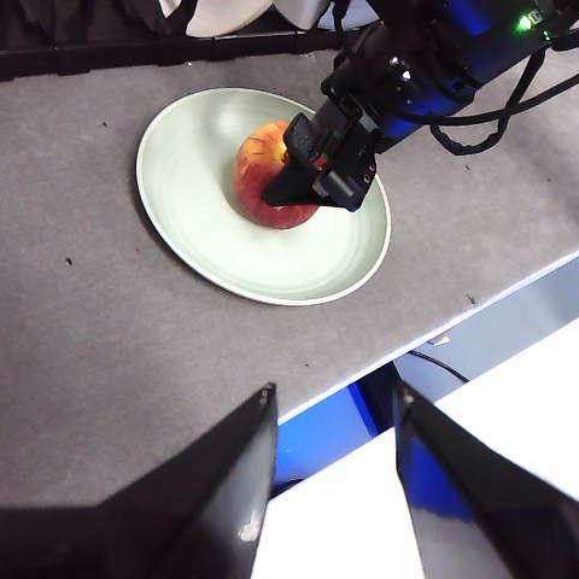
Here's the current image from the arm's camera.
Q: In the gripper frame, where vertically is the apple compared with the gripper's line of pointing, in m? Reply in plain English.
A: Just 0.025 m up.
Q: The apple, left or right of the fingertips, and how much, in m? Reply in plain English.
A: Estimate: 0.052 m to the left.
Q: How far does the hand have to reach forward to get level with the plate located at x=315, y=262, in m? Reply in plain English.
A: Estimated 0.296 m.
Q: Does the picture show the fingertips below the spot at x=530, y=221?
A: Yes.
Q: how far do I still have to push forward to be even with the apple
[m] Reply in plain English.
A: It's 0.272 m.
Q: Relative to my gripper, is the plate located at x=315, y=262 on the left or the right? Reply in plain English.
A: Left, judging by the image.
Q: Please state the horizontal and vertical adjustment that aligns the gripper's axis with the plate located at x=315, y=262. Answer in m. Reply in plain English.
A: Go 0.016 m to the left and 0.058 m down.
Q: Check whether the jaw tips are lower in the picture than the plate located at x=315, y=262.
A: Yes.
